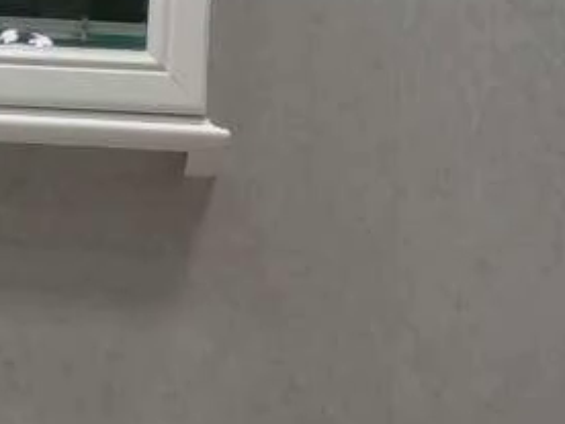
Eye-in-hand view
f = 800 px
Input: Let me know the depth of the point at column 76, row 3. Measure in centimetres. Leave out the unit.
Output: 64.8
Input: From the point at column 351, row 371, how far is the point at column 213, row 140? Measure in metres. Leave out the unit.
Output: 0.249
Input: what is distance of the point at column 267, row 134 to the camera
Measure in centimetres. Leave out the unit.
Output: 75.0
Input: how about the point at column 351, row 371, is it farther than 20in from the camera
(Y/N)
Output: Y
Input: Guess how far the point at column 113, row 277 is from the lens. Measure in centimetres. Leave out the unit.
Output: 70.4
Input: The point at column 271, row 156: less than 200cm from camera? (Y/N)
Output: Y
